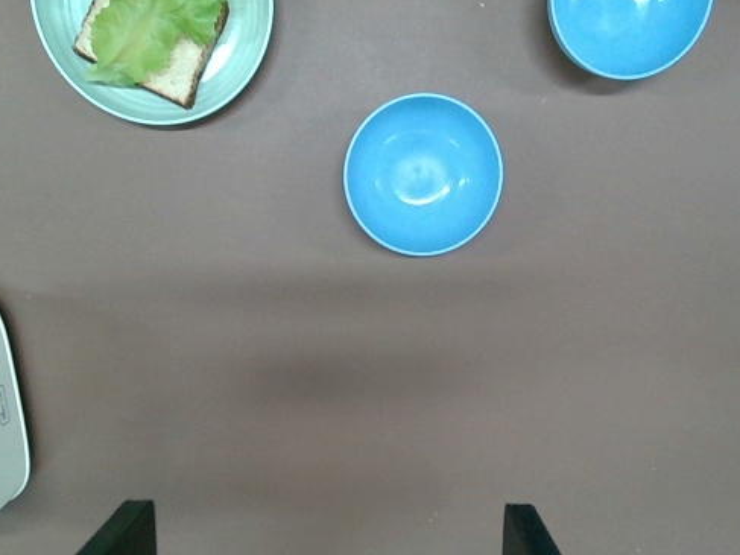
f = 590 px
Question: Tell me how far into the scene the point at <160, 484> sits, measured from the camera.
Answer: Looks like 603 mm.

Question: Quick one: depth of the point at <429, 234>?
Answer: That's 535 mm.

Question: In the actual world, the point at <260, 222> is how far from the point at <645, 151>?
Answer: I get 368 mm.

Question: How far does the point at <116, 324> lie from the point of view of this shot?
Answer: About 569 mm.

Question: Can you tell how far the point at <645, 151> is from the camera?
Answer: Somewhere near 556 mm.

Question: Does the point at <14, 104> lie beyond 1000 mm of the camera? Write 1 for yes and 0 for no.
Answer: 0

Question: distance from camera to the point at <260, 222>?
Answer: I'd estimate 556 mm.

